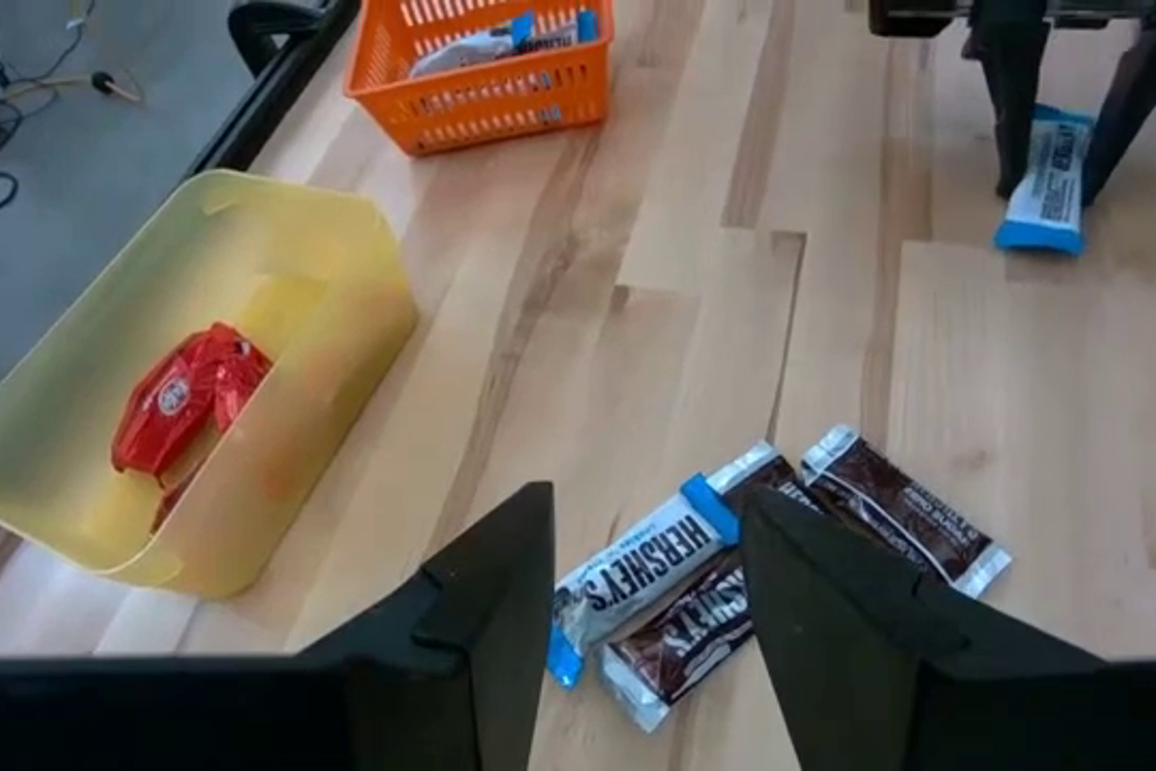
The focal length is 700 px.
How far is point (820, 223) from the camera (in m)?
0.341
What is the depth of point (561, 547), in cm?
28.0
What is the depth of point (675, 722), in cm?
23.9
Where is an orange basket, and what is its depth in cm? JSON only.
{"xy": [540, 93], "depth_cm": 38.6}
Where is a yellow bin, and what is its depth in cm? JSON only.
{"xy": [264, 255], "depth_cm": 38.1}
